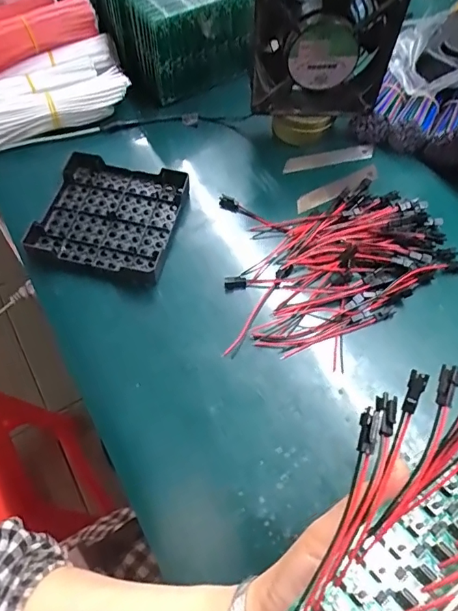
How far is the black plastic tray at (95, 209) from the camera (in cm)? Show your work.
Opposite edges: (30, 225), (165, 258)
Actual span ~ 12.5 cm
Span in pixels = sqrt((165 - 30)**2 + (258 - 225)**2) = 139 px
Focal length ~ 470 px
Depth = focal length * actual span / span in pixels = 470 * 12.5 / 139 = 42.3 cm
